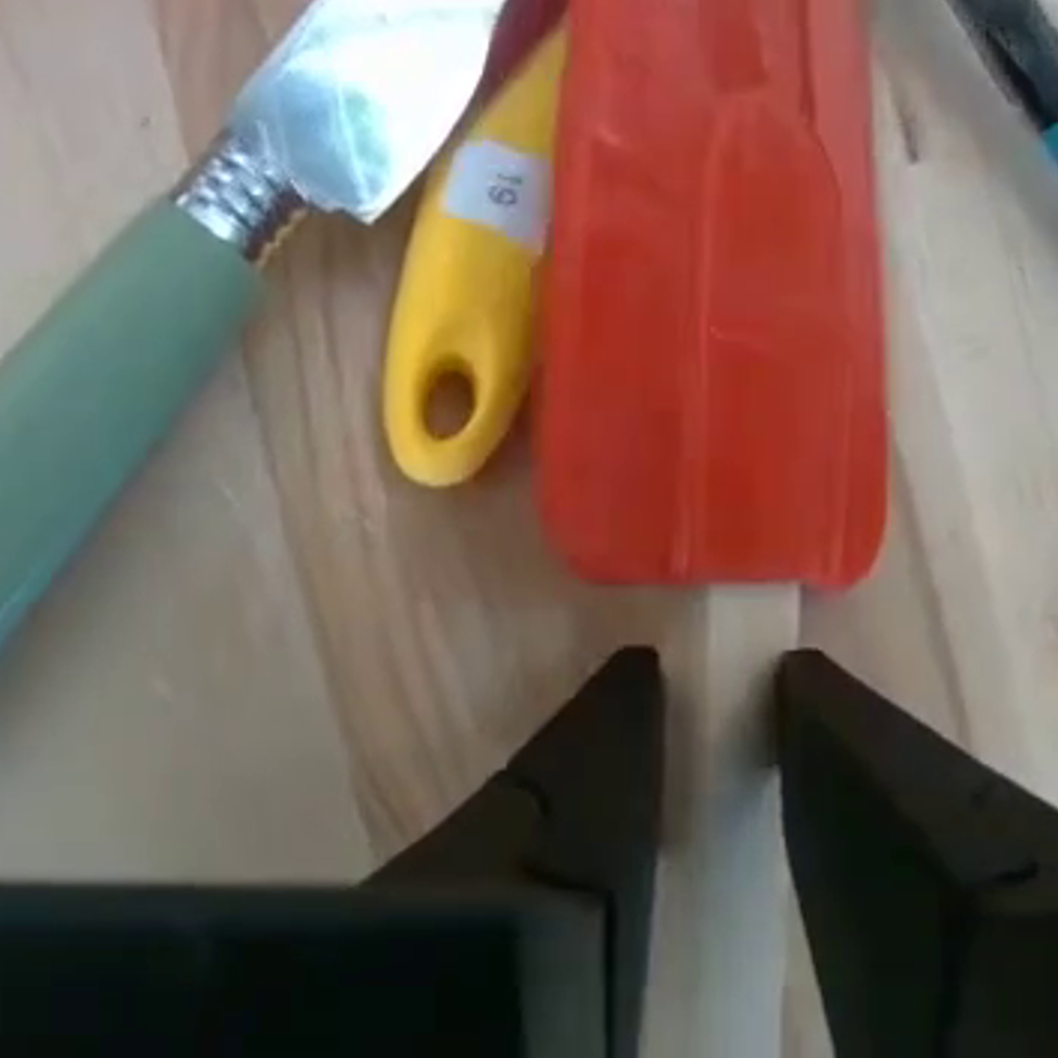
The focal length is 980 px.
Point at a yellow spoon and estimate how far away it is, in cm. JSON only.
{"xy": [469, 265], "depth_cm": 10.3}
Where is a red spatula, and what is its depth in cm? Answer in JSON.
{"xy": [711, 280], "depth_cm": 9.7}
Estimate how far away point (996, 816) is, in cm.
6.7
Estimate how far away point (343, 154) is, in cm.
9.8
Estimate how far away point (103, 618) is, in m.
0.10
